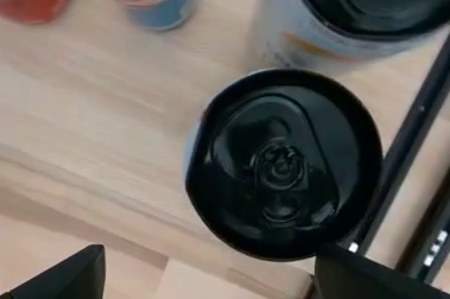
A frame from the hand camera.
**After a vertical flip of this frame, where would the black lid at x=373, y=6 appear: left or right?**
right

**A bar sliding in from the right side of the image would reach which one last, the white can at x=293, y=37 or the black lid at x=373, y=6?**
the white can

